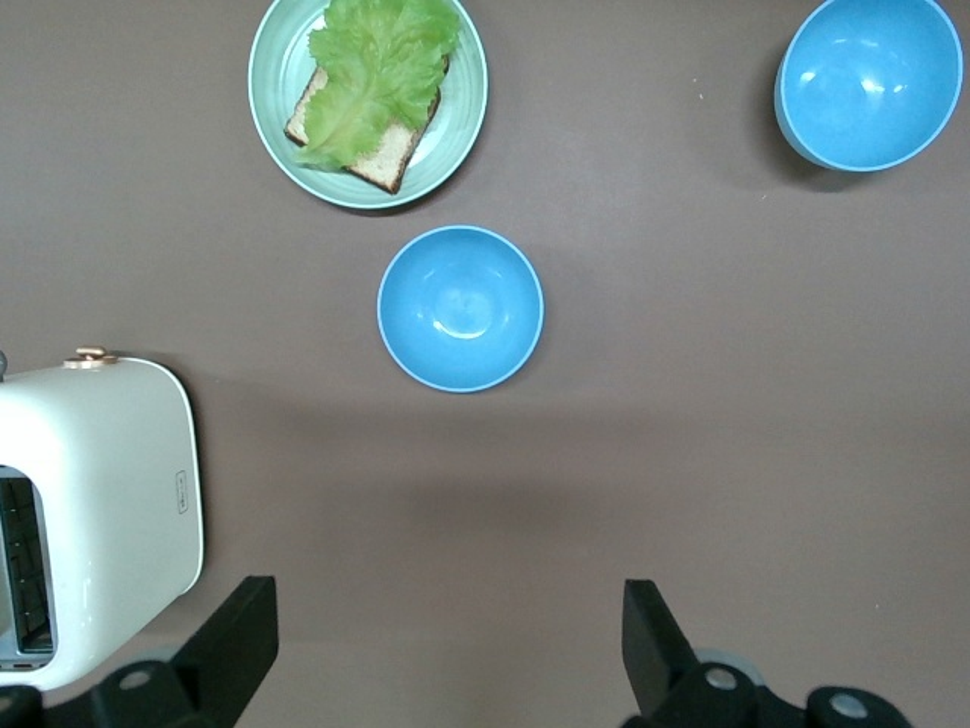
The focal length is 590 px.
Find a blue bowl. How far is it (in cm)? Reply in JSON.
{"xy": [459, 296], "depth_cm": 51.6}
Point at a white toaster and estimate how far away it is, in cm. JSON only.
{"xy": [99, 463], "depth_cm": 41.9}
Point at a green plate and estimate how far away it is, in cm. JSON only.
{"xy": [281, 64], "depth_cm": 49.5}
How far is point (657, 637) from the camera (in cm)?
12.0
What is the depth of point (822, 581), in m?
0.548
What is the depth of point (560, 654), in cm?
56.8
